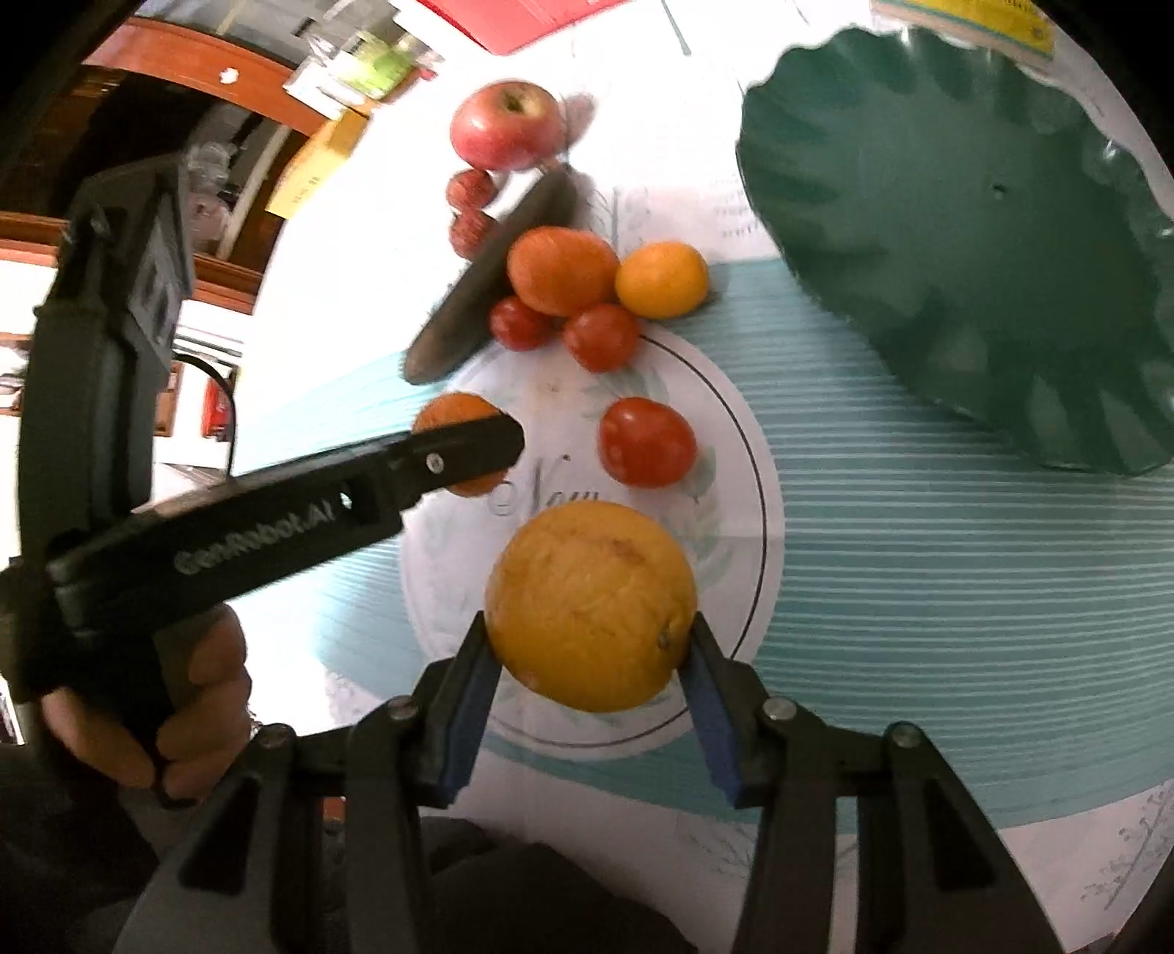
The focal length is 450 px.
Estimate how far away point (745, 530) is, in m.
0.153
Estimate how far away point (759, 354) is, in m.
0.152
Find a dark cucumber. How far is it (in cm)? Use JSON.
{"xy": [454, 332], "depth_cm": 20.1}
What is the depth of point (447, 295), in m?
0.198
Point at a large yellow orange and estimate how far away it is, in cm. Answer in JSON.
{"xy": [593, 591], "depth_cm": 8.8}
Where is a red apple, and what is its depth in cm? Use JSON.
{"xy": [507, 127], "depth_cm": 17.5}
